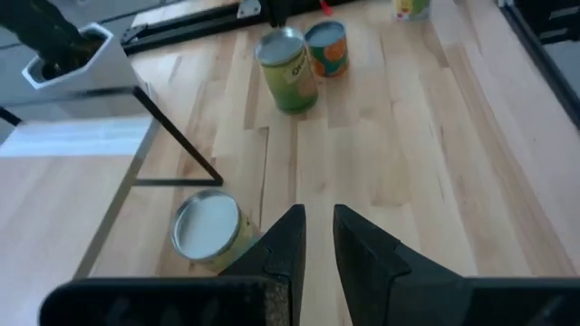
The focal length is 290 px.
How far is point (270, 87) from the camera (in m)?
0.412
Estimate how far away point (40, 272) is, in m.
0.219
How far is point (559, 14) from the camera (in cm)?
42.2
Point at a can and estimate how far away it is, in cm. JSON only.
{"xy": [207, 229], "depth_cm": 26.4}
